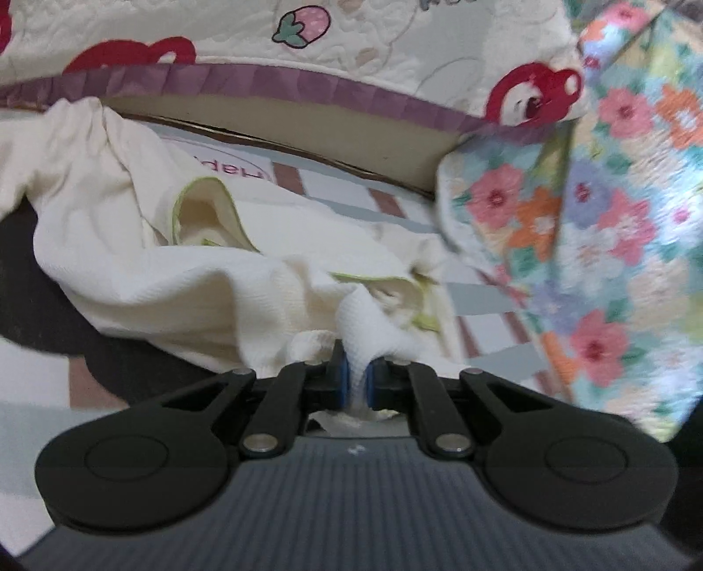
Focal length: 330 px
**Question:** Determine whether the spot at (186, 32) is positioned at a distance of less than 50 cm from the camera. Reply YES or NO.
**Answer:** YES

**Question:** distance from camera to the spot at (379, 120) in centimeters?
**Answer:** 46.3 cm

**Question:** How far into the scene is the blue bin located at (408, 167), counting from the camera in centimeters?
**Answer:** not in this picture

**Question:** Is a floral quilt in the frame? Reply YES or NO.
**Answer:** YES

